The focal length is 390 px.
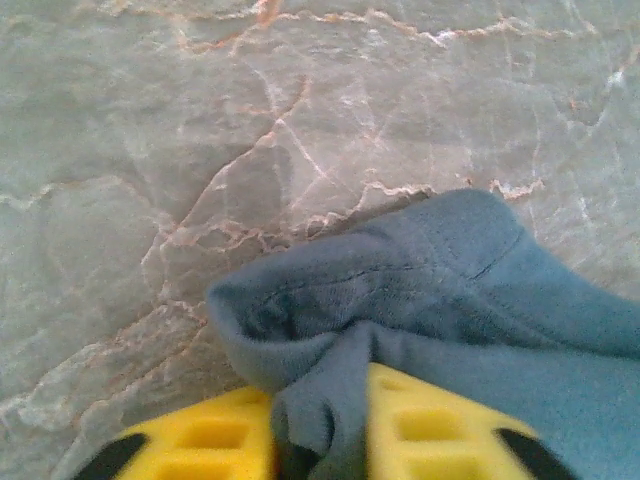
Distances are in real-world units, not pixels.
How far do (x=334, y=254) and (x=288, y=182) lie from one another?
1.9cm

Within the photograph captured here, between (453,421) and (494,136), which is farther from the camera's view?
(494,136)

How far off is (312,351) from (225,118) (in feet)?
0.173

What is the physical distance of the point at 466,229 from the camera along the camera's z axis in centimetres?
9.4

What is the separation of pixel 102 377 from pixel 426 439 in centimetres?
6.9

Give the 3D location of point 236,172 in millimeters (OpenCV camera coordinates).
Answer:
(-17, -15, 87)

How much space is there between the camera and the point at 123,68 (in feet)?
0.261

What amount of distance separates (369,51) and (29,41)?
0.228 feet

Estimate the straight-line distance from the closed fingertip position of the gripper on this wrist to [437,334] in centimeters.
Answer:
3.1

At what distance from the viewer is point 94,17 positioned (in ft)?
0.254

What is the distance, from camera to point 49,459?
0.278 feet

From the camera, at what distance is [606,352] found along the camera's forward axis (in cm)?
10.4

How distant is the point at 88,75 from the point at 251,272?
5.2cm

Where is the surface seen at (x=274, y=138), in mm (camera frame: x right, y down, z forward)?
(-9, -23, 88)

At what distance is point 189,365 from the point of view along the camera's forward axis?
0.089 m

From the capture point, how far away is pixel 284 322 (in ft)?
0.287

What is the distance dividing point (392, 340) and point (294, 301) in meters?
0.024

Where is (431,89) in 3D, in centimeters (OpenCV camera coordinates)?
(2.8, -3.7, 9.5)

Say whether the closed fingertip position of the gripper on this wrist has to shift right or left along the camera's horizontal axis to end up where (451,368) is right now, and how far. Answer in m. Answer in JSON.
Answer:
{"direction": "right", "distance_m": 0.030}

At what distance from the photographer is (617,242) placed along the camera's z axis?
0.112 m

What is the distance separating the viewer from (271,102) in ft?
0.285

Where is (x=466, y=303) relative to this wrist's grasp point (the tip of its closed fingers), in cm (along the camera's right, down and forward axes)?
(3.5, -2.0, 0.1)

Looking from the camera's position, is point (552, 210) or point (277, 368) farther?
point (552, 210)

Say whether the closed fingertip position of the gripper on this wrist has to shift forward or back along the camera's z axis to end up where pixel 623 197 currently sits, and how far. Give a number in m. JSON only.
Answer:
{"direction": "forward", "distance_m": 0.017}
